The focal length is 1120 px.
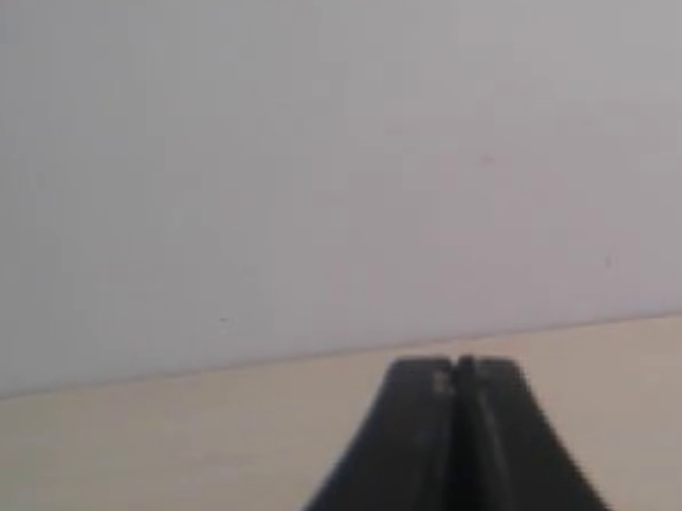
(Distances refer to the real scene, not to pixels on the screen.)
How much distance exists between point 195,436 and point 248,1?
0.815ft

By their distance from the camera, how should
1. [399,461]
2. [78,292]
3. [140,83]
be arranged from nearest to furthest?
1. [399,461]
2. [140,83]
3. [78,292]

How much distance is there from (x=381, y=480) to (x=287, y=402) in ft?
1.985

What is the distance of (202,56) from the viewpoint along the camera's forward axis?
631mm

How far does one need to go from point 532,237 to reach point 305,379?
0.166 meters

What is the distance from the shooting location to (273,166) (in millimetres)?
666

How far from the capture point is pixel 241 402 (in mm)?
697

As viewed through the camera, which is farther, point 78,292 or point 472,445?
point 78,292

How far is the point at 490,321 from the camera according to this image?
73.2 cm

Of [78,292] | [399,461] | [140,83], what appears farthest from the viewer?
[78,292]

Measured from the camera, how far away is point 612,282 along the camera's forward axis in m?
0.725

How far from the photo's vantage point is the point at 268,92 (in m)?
0.644

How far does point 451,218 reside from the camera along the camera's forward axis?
69.3cm

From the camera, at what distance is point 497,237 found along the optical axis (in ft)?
2.300

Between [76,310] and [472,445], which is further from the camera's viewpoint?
[76,310]

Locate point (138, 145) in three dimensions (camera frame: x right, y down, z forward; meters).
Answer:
(-0.115, -0.063, 0.654)

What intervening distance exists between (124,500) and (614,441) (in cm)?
26.3

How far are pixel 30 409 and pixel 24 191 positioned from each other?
0.137 meters

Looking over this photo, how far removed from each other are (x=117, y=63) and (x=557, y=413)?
0.317 m

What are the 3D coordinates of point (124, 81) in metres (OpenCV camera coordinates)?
(-0.120, -0.097, 0.635)

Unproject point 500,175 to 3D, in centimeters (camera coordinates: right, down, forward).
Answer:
(9.7, -4.8, 68.1)

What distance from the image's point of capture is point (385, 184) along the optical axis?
678 mm

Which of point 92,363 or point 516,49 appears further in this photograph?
point 92,363
